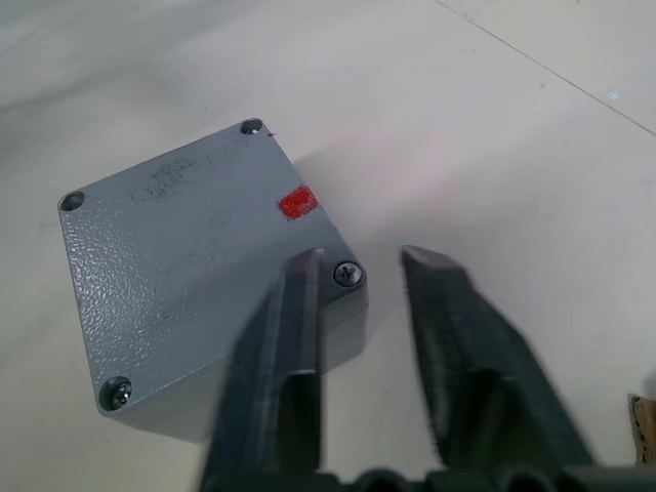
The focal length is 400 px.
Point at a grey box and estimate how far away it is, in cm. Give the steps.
Position in the image: (180, 240)
Edges: (84, 336), (337, 231)
Span in pixels = sqrt((337 - 84)**2 + (336 - 231)**2) = 274 px
True span ~ 7.4 cm
Depth = focal length * true span / span in pixels = 400 * 7.4 / 274 = 10.8 cm
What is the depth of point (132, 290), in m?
0.111
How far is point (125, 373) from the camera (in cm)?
9.8
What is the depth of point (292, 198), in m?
0.125
